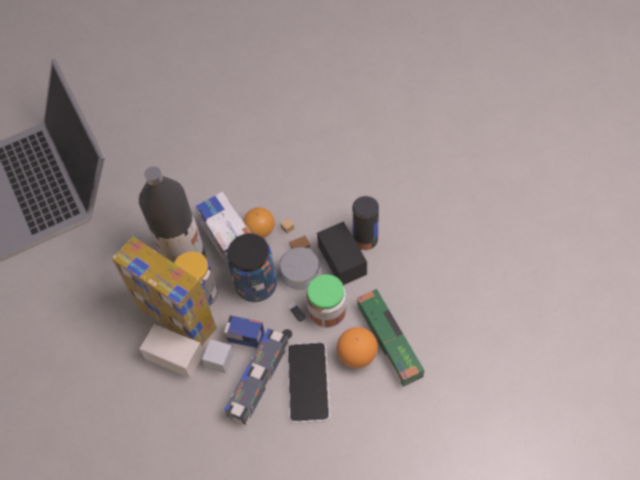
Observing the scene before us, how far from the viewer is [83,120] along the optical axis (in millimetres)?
1715

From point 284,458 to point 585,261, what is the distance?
28.62 inches

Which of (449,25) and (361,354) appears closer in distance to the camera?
(361,354)

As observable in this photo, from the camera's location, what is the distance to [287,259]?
1693mm

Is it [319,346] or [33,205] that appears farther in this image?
[33,205]

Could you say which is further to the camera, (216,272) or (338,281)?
(216,272)

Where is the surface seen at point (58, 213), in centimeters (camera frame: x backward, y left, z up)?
(-180.4, 56.8, 5.8)

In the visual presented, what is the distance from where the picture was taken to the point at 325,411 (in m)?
1.554

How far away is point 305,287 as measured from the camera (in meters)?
1.685

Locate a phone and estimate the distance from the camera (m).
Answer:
(308, 383), 1.584 m

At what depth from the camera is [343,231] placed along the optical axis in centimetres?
169.2

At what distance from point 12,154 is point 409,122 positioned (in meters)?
0.909

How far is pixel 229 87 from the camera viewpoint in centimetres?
198.0

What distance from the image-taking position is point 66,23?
83.24 inches

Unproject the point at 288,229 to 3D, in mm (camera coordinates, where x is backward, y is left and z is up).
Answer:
(-1754, 67, 22)

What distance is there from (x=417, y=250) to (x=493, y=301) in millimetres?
189

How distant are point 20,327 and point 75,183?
33.8 centimetres

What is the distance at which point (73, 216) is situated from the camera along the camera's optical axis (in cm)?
179.9

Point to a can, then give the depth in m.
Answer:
(365, 222), 1.636 m
